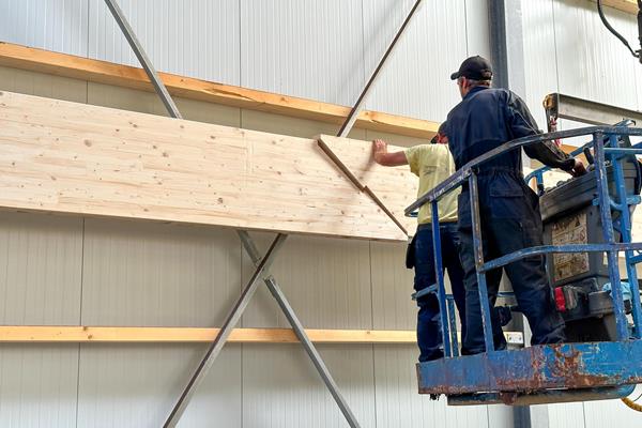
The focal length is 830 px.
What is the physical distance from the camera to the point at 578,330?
19.8ft

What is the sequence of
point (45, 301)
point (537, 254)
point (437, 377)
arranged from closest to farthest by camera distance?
point (537, 254)
point (437, 377)
point (45, 301)

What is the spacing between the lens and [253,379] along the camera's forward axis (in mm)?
8758

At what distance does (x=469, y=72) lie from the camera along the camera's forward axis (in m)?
6.43

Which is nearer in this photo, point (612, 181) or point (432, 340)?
point (612, 181)

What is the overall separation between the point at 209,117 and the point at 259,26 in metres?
1.28

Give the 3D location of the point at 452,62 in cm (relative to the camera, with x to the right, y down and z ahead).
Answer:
(175, -203, 1112)

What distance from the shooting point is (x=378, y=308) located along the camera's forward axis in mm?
9859

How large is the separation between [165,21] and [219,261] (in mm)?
2617

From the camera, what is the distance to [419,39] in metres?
10.9

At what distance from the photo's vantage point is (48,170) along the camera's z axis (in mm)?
7281

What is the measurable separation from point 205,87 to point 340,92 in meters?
1.93

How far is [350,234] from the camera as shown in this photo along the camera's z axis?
8844 millimetres

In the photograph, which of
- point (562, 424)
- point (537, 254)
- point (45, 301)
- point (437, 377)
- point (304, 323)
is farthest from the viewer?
point (562, 424)

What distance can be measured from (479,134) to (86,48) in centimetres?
431

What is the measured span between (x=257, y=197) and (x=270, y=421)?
239 centimetres

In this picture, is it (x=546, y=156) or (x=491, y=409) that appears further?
(x=491, y=409)

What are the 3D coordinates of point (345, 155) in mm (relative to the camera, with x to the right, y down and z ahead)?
(262, -634, 9031)

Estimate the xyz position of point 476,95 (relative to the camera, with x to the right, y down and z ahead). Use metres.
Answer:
(1.17, -0.89, 6.23)

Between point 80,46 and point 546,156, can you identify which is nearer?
point 546,156

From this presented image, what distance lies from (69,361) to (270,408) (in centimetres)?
221

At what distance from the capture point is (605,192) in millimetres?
5234

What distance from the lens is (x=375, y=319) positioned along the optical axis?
32.1 ft
